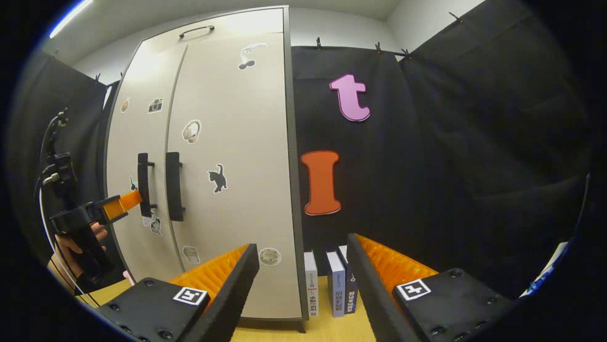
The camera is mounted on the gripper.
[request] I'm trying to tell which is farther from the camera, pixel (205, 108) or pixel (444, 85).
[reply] Looks like pixel (444, 85).
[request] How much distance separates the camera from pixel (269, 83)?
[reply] 0.363 meters from the camera.
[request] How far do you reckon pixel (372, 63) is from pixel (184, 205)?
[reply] Best guess: 1.105 meters.
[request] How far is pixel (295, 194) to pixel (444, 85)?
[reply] Estimated: 0.942 meters.
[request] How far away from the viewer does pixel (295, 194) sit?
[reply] Depth: 0.358 meters.
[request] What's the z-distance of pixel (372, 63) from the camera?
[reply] Pixel (372, 63) sits about 0.880 meters away.
